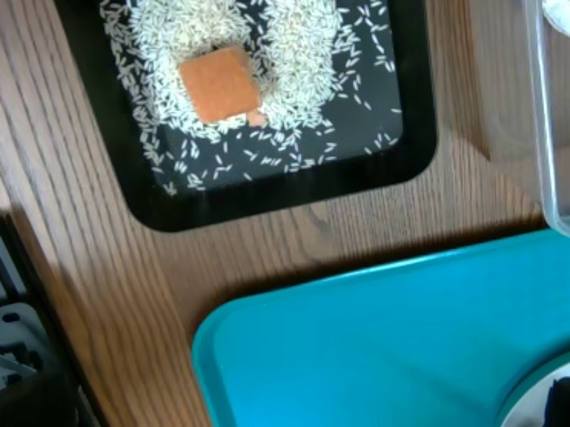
The distance between the lens and the point at (357, 229) is 35.1 centimetres.
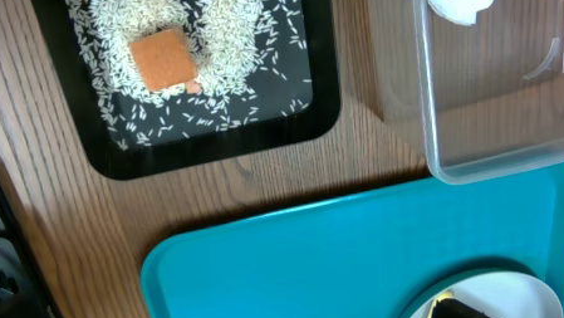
The distance between the lens and the point at (162, 230) is 34.9 centimetres.
